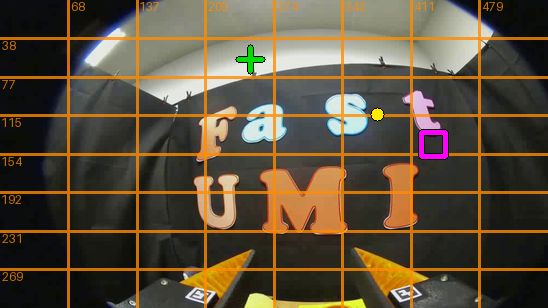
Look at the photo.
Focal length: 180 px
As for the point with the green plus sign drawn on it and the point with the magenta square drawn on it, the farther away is the point with the green plus sign drawn on it.
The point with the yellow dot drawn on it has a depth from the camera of 70.8cm.
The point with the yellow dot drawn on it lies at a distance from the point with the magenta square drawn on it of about 30.8cm.
